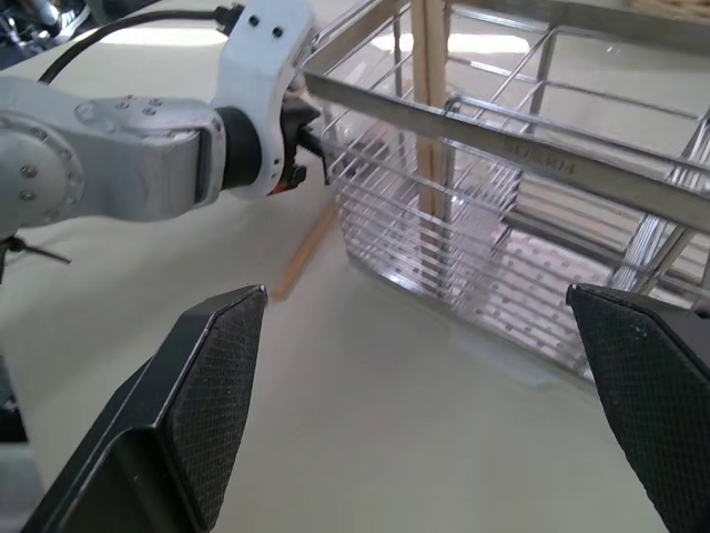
<question>Give the depth of the spot at (x=363, y=107) relative to the camera. Give it in centimeters.</question>
<answer>16.0 cm.</answer>
<question>What depth would a depth sensor at the camera report for the spot at (x=233, y=87) (centimeters)?</question>
<answer>24.0 cm.</answer>
<question>From where this photo was taken, how far away is the spot at (x=41, y=84) (centimeters)?</question>
<answer>20.0 cm.</answer>
<question>Give me the range from the camera to the spot at (x=374, y=201). Give it in centimeters.</question>
<answer>22.2 cm.</answer>
<question>What is the distance between the camera and the spot at (x=436, y=207) (centimeters)?</question>
<answer>20.4 cm.</answer>
<question>How far off is the spot at (x=163, y=253) from whoever took this picture (centimeters)?</question>
<answer>30.0 cm.</answer>
